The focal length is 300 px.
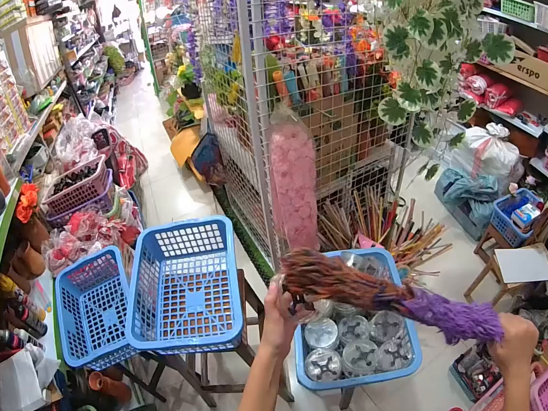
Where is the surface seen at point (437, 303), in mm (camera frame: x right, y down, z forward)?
(222, 139, 345)

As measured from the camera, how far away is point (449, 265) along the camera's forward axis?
1.797m

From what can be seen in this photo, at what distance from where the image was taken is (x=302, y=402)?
121.6 cm

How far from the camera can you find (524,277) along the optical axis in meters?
1.029

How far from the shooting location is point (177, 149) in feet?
8.009

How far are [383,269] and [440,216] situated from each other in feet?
4.787

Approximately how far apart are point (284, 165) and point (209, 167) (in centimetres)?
97.5

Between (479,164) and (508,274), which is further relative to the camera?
(479,164)

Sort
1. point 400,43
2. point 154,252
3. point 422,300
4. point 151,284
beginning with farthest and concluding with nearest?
point 154,252 → point 151,284 → point 400,43 → point 422,300

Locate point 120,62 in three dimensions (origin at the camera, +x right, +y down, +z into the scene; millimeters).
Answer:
(-3320, -2929, 5066)

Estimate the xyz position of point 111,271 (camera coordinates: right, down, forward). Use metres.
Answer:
(-0.663, 0.272, 1.043)

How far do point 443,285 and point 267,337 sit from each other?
1949 mm

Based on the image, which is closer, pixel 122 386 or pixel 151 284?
pixel 151 284

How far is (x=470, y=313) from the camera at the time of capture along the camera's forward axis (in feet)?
1.061

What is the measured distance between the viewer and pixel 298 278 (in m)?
0.403

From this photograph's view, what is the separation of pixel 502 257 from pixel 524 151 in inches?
44.74

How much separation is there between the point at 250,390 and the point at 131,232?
1.562 metres

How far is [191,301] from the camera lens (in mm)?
847

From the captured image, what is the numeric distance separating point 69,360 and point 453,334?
39.01 inches

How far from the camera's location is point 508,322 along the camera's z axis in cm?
31.3

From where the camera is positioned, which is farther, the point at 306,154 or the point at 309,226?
the point at 309,226

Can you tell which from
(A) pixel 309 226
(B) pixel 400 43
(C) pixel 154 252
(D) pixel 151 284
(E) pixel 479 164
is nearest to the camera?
(B) pixel 400 43

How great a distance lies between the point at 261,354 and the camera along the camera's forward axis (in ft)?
1.275
